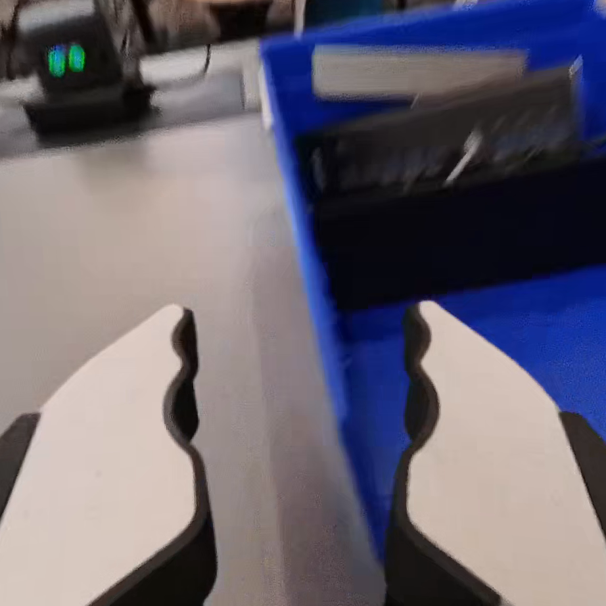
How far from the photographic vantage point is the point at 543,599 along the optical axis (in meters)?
0.059

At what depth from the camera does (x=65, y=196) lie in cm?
44.1

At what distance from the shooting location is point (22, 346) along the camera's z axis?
322mm

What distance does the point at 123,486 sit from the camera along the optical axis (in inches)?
2.95

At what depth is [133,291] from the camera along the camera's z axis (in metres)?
0.346

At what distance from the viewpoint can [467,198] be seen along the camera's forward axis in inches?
10.07

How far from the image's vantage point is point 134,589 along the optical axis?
61 millimetres

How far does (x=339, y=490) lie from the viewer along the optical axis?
9.00 inches
